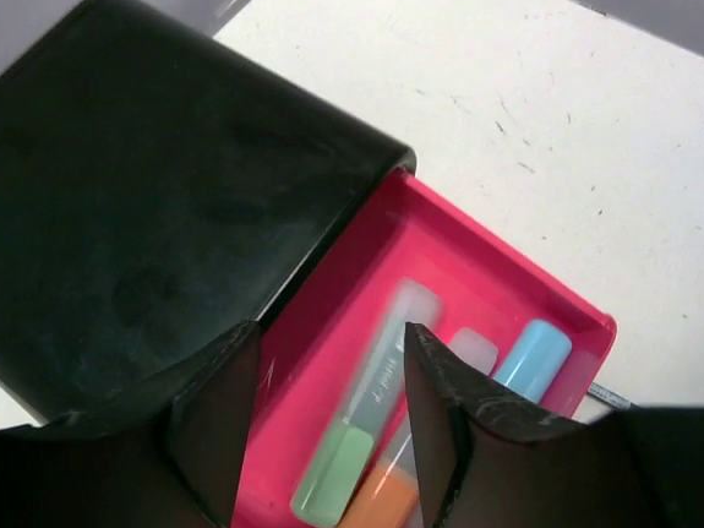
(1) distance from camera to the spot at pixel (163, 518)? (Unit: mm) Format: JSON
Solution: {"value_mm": 73}
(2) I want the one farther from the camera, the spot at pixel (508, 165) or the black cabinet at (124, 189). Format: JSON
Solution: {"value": "spot at pixel (508, 165)"}
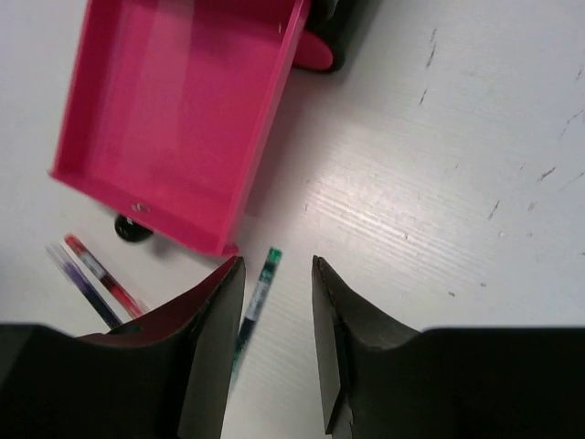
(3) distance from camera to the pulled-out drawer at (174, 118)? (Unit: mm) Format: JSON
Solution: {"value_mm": 286}
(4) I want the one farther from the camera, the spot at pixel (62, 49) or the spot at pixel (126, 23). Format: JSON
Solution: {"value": "spot at pixel (62, 49)"}
